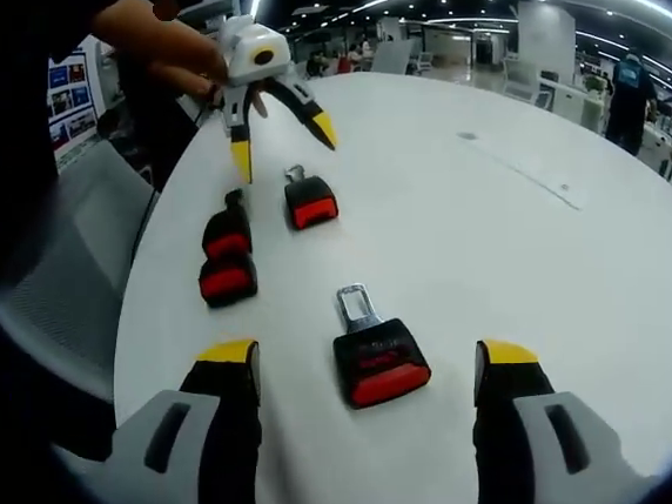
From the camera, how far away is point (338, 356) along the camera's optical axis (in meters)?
0.136

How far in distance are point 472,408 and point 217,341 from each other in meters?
0.193

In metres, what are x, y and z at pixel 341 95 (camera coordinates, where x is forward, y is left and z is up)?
(0.793, -0.009, 0.578)

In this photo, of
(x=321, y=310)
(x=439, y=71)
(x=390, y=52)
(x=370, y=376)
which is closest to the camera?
(x=370, y=376)

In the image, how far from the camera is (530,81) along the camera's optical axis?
1.698 m

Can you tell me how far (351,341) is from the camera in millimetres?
140

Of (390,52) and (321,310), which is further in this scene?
(390,52)

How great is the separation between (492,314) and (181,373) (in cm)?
25.1

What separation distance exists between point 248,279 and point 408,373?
5.66 inches

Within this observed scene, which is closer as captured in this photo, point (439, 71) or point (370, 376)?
point (370, 376)

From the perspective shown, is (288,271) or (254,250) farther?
(254,250)

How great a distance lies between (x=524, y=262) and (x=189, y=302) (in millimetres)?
319

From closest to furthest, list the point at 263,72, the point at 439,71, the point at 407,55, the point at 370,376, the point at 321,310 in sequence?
the point at 370,376 < the point at 321,310 < the point at 263,72 < the point at 407,55 < the point at 439,71

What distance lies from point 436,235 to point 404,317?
9.2 cm

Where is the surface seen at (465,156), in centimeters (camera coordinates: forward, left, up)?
(32.4, -19.8, 14.5)

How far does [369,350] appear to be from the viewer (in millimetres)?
131

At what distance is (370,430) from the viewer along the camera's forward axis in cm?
11.9

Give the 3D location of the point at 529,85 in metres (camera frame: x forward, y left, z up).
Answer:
(1.730, -2.226, 1.939)

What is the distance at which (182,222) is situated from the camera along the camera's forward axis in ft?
1.080

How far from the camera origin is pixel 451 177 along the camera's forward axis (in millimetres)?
286

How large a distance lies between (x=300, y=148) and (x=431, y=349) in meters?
0.410

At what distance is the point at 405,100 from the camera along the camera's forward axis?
0.626 metres

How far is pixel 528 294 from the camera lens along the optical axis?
6.07 inches
